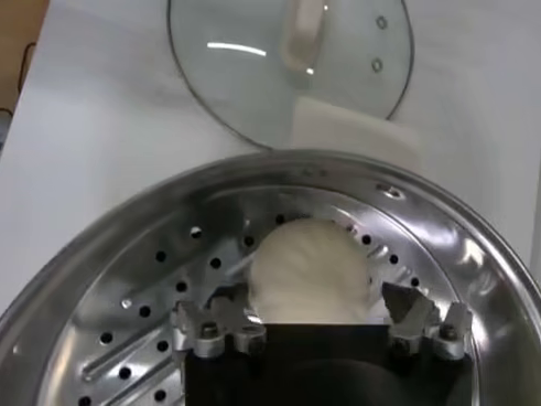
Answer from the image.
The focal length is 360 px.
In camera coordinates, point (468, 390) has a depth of 13.0 centimeters.
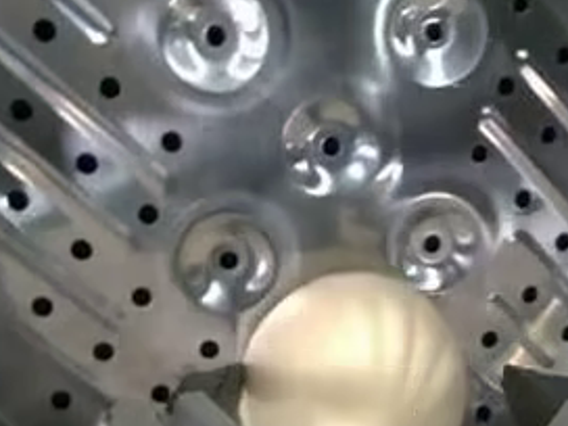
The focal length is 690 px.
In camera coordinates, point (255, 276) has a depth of 23.7 centimeters.
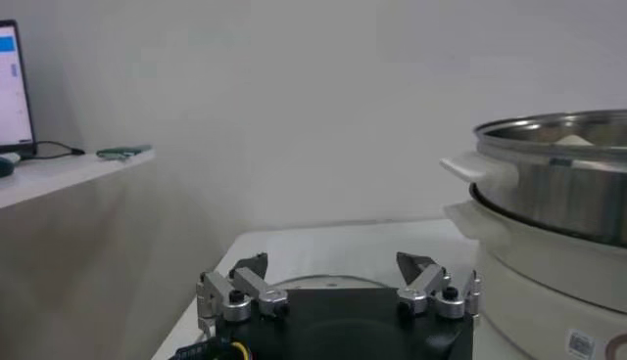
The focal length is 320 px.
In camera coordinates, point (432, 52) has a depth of 60.5 centimeters.
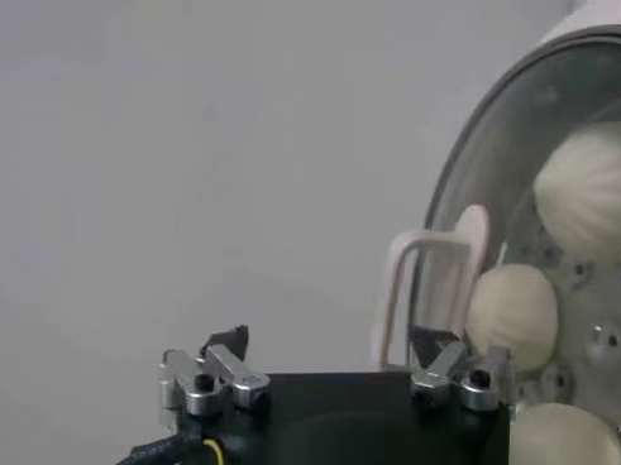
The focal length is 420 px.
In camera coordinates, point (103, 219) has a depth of 54.8 centimeters.
